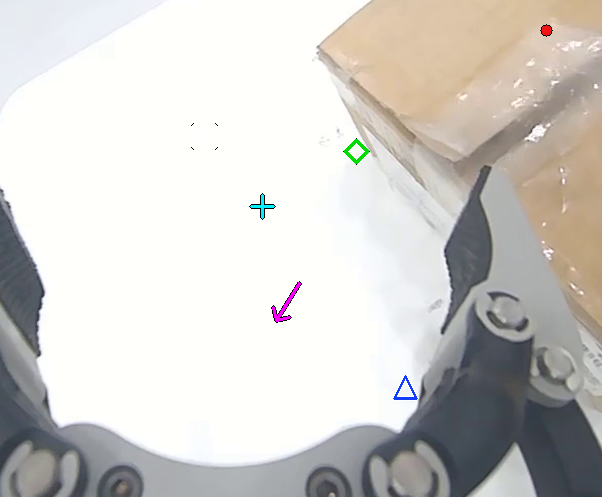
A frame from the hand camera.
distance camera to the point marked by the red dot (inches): 9.3
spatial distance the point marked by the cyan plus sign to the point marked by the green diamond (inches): 3.8
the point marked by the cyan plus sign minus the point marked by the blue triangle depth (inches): 2.5
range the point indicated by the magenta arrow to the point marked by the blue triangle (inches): 4.2
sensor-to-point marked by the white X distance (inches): 19.0
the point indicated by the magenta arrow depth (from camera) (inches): 16.5
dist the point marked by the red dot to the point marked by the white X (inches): 12.9
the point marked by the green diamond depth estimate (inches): 17.0
